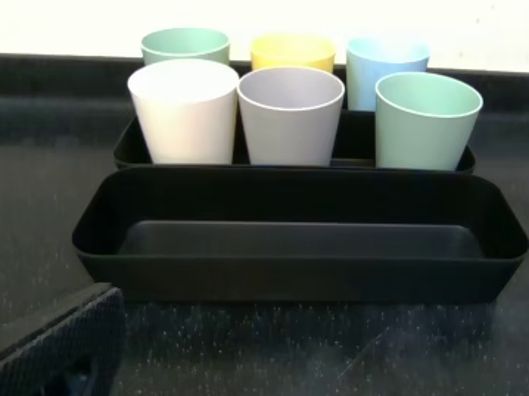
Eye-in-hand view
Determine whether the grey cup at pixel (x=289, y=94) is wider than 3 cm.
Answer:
yes
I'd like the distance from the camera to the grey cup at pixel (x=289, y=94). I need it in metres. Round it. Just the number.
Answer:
0.37
